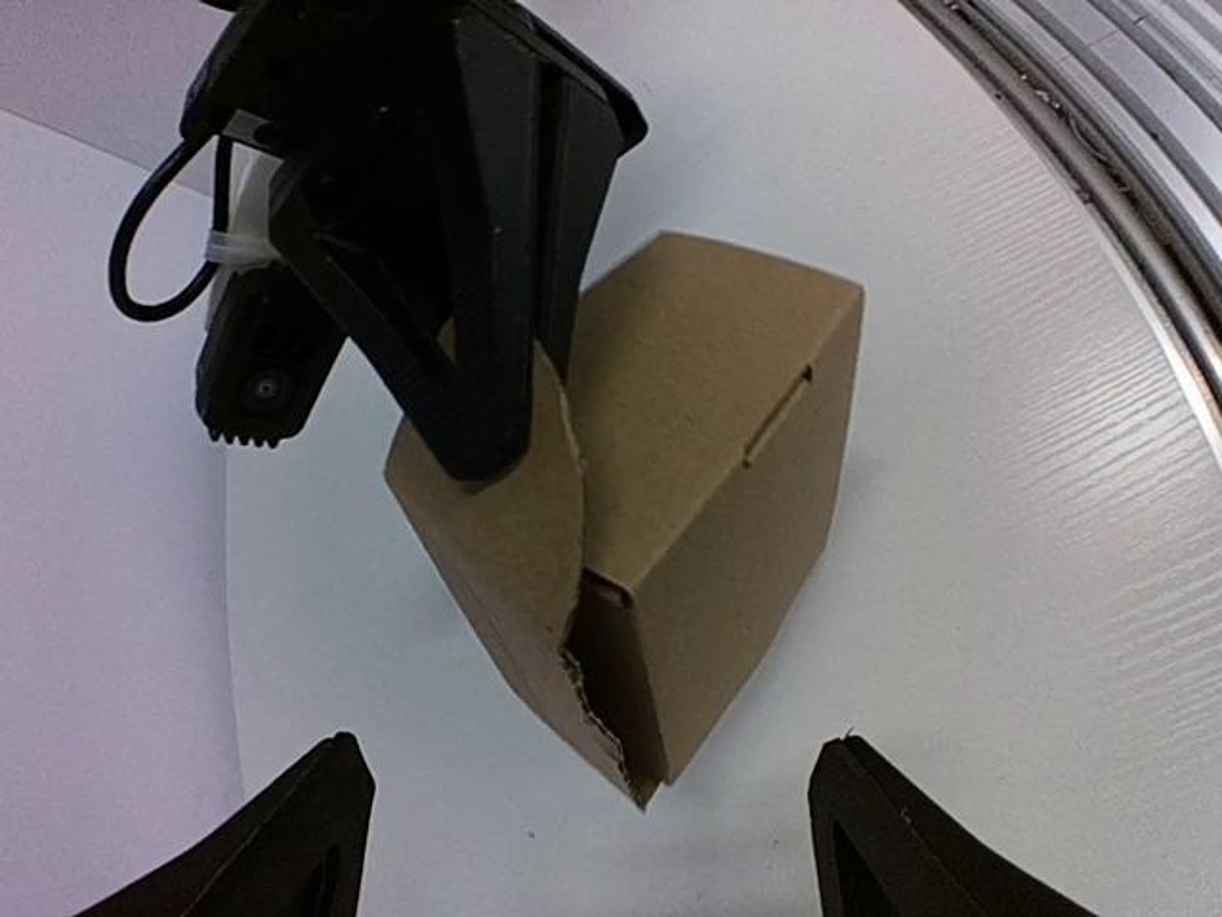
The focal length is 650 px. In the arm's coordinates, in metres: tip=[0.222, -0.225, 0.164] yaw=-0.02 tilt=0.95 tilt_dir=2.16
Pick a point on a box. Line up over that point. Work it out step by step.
Box: at (724, 440)
Where the gripper would land: (866, 688)
Gap right in the image ≈ 0.016 m (as if seen from straight overhead; perspective puts the point's pixel left of the landing spot)
Gap up in the image ≈ 0.058 m
Image right, in the arm's axes = (cos(yaw), sin(yaw)) = (cos(-0.02), sin(-0.02)) = (1.000, -0.020)
Image up, in the arm's axes = (-sin(yaw), cos(yaw)) = (0.020, 1.000)
Move = gap right · image right + gap up · image up = 0.016 · (1.000, -0.020) + 0.058 · (0.020, 1.000) = (0.017, 0.058) m
New position = tip + move = (0.222, -0.225) + (0.017, 0.058) = (0.239, -0.167) m
Length of the move = √(0.017² + 0.058²) = 0.060 m
Lined up to begin with (within 0.02 m)? 0.060 ≥ 0.02, so no
